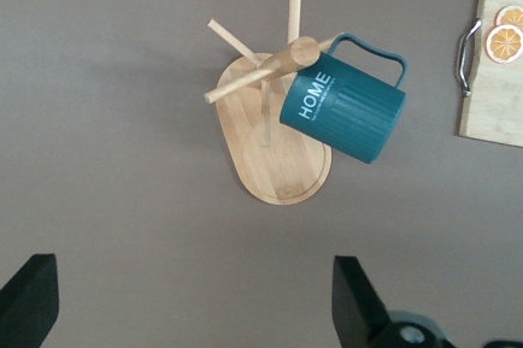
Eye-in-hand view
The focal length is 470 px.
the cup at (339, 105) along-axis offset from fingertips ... 25.9 cm
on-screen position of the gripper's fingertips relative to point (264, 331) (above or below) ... above
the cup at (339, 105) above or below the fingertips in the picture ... above
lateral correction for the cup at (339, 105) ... right 11.3 cm
